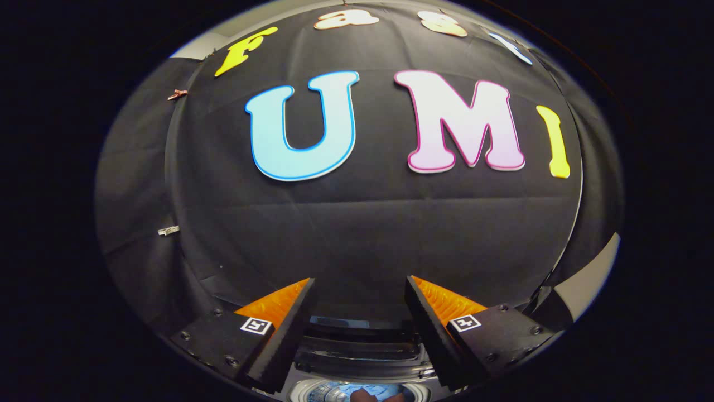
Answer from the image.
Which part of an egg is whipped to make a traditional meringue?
The egg white
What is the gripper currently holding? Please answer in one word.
Nothing
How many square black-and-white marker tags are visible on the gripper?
Two tags
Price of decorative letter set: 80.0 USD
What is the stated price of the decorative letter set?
80.0 USD
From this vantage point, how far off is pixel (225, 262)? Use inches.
20.5
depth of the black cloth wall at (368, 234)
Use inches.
16.7
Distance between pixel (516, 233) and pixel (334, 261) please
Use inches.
21.1
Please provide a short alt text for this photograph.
Colourful letters are displayed on a black cloth in front of an open gripper.
